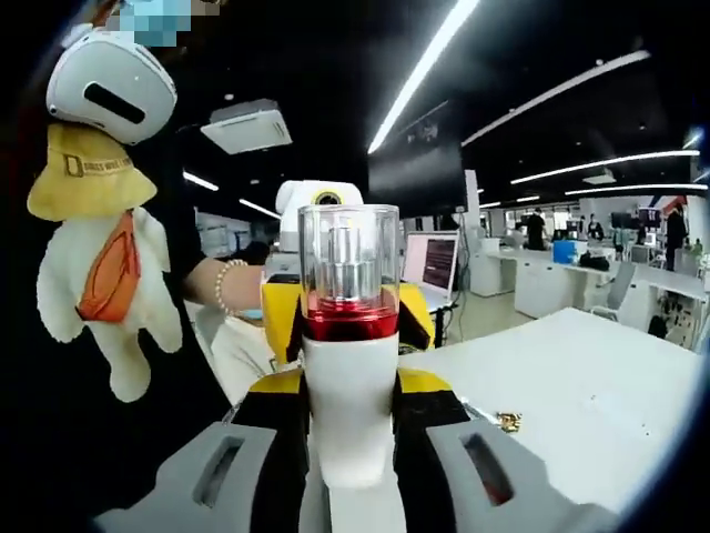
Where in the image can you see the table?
(588,389)

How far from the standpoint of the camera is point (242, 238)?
16.107ft

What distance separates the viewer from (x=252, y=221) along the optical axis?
494.4cm

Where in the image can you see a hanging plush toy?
[99,268]

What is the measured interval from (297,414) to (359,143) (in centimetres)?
401.5

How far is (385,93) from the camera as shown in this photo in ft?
7.27

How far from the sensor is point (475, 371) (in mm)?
542

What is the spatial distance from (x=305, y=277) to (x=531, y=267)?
313.8 cm

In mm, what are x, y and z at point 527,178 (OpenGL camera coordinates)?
(4014, 2031, -3956)

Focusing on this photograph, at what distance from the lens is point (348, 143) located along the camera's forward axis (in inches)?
137.62

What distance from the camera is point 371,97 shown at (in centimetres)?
229.7

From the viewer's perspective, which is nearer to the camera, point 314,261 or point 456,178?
point 314,261

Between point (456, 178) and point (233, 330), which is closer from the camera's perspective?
point (456, 178)

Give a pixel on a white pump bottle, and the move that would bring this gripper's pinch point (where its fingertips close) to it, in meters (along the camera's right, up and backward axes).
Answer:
(350, 412), offset (-0.012, -0.004, 0.045)

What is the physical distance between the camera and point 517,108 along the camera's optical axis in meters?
1.91

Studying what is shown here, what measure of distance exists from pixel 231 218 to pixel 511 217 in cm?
659.7

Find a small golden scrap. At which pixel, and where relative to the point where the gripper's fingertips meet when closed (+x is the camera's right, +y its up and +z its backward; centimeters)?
[509, 421], offset (31.0, -25.8, -18.9)

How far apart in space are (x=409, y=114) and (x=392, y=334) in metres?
3.46

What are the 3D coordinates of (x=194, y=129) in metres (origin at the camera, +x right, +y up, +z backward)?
(-2.215, 1.950, -2.338)

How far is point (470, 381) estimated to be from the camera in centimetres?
50.0

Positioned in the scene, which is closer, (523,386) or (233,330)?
(523,386)
